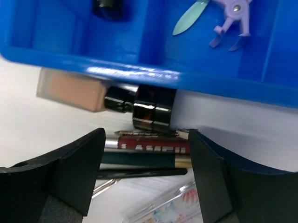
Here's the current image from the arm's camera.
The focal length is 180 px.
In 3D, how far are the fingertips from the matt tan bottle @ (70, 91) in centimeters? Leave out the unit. 8.5
